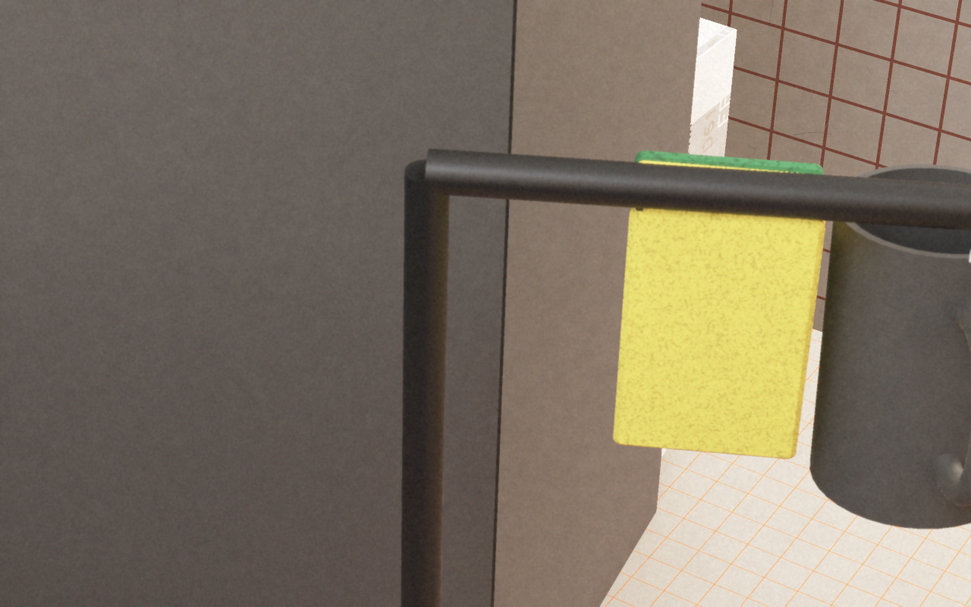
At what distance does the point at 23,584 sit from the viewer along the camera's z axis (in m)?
0.974

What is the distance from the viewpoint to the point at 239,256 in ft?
2.981

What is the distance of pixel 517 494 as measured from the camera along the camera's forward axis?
105.3cm

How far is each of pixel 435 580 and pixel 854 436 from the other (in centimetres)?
16.3

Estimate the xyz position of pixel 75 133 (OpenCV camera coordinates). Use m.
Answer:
(-0.153, -0.063, 0.861)

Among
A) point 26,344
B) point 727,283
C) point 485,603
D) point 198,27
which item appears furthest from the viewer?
point 485,603

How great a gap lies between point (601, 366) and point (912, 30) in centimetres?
63.5

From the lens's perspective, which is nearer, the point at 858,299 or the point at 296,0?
the point at 858,299

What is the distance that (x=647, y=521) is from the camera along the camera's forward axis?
1.302m

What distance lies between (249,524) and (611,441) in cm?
25.9

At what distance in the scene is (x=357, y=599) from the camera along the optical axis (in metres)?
1.023

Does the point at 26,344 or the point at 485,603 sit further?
the point at 485,603

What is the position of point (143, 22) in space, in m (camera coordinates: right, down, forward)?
(-0.125, -0.102, 0.843)

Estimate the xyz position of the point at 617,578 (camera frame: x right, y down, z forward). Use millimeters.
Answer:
(73, 151, 1269)

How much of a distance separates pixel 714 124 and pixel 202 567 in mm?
545

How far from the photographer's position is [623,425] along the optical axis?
80.4 cm

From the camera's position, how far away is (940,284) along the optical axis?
0.762 m

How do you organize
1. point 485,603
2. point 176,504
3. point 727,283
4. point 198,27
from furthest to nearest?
point 485,603, point 176,504, point 198,27, point 727,283

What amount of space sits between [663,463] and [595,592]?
0.144 meters

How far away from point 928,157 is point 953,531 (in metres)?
0.471

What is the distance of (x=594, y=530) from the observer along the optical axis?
3.928 feet

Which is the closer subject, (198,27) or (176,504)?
(198,27)

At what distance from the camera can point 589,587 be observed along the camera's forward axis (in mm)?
1216
